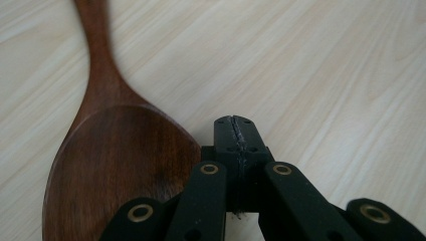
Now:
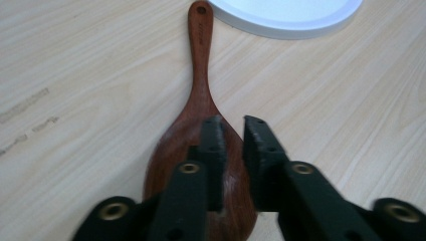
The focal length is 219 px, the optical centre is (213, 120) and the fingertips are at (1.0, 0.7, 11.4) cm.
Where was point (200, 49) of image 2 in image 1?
[90, 12]
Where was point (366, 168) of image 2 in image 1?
[329, 154]
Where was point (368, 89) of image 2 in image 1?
[326, 51]
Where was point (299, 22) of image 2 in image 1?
out of view
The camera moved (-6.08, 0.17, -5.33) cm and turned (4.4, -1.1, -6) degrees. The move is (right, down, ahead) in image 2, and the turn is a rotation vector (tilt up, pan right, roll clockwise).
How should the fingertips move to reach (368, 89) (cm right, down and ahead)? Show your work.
In image 1: (326, 51)
Lens distortion: small
With the camera's turn undone = (326, 51) rotated by (-4.4, 1.1, 6) degrees = (335, 81)
Disparity in x = 335 - 368 = -33 px
Pixels from centre = 335 - 213 = 122 px
Depth = (focal length * move right - pixels from centre * move ahead) / disparity = (219 * (-6.08) - 122 * (-5.33)) / (-33) = (-1331.52 - (-650.26)) / (-33) = -681.26 / (-33) = 20.6 cm
Right of the camera: about 14.8 cm
Down from the camera: about -2.9 cm
From the fingertips = (right, down, depth) - fingertips = (14.8, -2.9, 20.6) - (1.0, 0.7, 11.4) = (13.8, -3.6, 9.2) cm
Would the fingertips close on that exact spot? no
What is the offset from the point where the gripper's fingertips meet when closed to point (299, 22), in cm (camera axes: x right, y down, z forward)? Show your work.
In image 1: out of view, so can't triangulate
Estimated depth: about 21.0 cm
Right of the camera: about 8.4 cm
Down from the camera: about -9.5 cm
From the fingertips = (right, down, depth) - fingertips = (8.4, -9.5, 21.0) - (1.0, 0.7, 11.4) = (7.4, -10.2, 9.6) cm
Would the fingertips close on that exact spot? no
